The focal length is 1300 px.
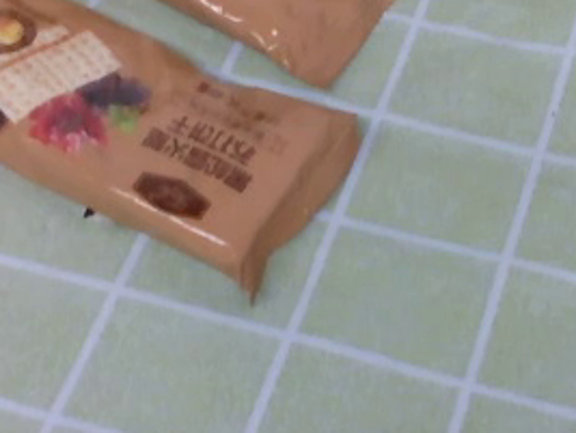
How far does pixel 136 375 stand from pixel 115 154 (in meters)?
0.061

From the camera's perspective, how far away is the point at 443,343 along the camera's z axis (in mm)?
336

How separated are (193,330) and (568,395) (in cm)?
9.8

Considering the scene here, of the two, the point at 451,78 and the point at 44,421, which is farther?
the point at 451,78

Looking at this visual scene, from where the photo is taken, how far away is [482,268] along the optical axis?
1.145 ft

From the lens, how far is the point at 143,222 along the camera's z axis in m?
0.349

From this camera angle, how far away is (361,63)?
0.394 metres

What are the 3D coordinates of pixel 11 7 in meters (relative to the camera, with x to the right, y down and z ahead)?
(-0.078, -0.059, 0.387)

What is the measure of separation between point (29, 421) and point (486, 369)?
11.5 cm

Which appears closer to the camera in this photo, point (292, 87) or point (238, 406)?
point (238, 406)

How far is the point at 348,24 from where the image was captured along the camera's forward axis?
1.298ft

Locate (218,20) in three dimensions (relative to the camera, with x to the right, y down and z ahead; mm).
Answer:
(-20, -58, 394)

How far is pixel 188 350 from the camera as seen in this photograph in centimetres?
33.8

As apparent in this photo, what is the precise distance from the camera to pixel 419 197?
36.4 cm

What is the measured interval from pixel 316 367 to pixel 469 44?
121mm

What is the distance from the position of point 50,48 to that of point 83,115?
2.6 cm

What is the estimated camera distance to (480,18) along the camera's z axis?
403 mm

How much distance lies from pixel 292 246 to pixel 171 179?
0.121 ft

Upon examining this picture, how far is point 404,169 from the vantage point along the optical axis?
370 millimetres

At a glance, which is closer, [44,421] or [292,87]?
[44,421]

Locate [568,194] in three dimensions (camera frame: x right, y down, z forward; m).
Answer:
(0.078, -0.006, 0.362)
